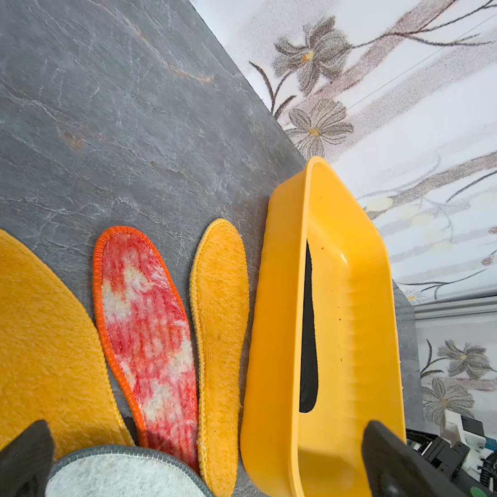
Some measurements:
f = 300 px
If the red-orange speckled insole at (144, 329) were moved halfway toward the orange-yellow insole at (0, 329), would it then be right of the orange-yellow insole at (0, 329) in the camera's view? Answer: yes
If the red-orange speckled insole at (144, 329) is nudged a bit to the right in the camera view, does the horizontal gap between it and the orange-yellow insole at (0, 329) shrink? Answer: no
